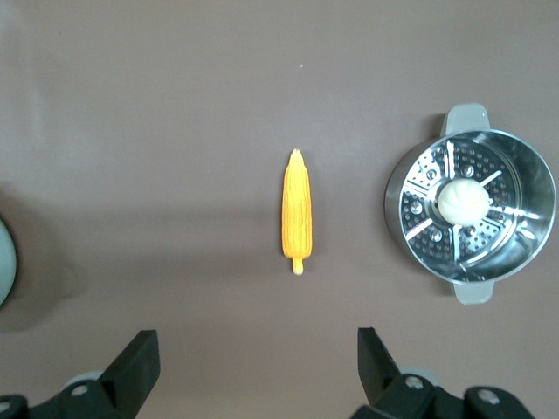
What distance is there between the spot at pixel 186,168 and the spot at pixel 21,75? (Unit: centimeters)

About 32.0cm

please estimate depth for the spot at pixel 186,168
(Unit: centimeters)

About 58.1cm

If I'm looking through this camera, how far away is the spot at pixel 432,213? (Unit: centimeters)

About 57.0cm

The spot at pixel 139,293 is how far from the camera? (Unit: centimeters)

About 60.6cm

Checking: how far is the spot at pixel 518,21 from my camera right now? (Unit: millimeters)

About 543mm

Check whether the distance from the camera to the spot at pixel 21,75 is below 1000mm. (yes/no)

Yes

